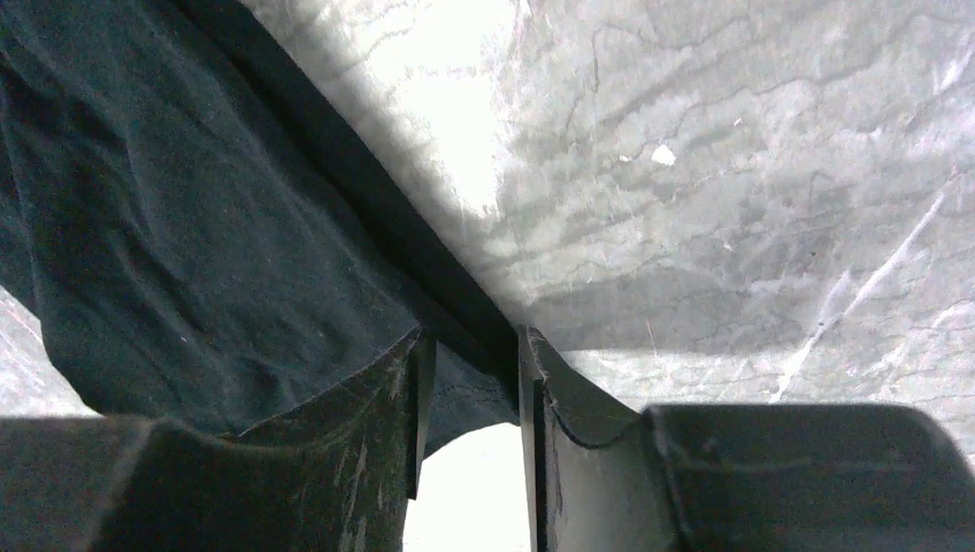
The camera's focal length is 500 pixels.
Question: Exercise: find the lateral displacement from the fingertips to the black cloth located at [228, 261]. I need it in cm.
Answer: 8.5 centimetres to the left.

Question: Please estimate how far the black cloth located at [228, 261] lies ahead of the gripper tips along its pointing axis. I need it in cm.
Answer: 2.9 centimetres.

